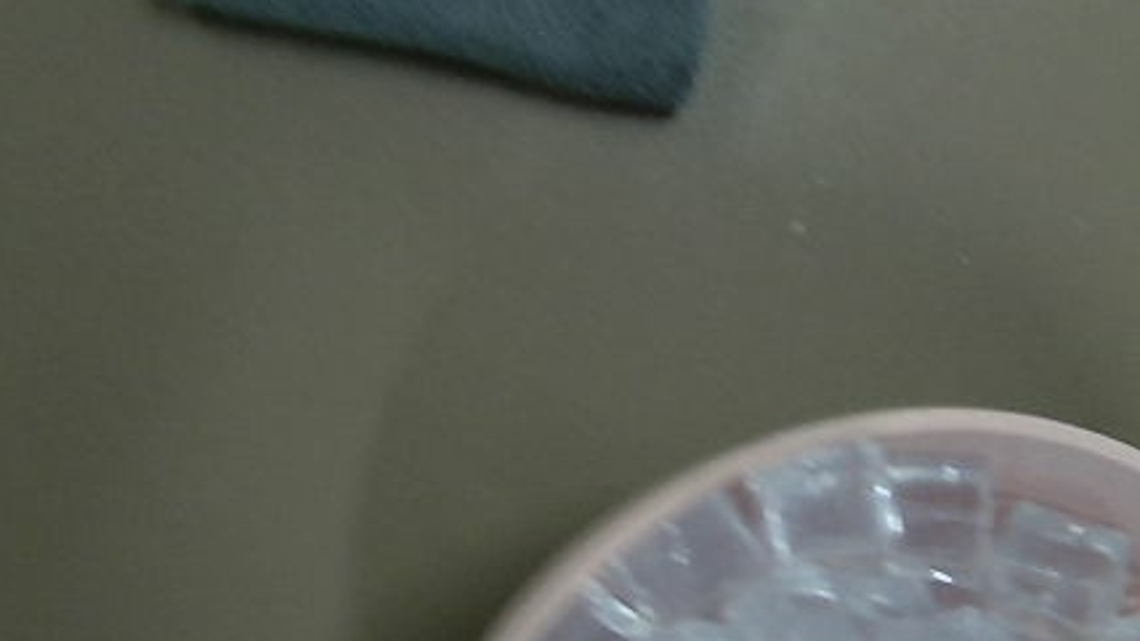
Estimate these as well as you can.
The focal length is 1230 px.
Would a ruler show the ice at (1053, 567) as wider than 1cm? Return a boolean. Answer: true
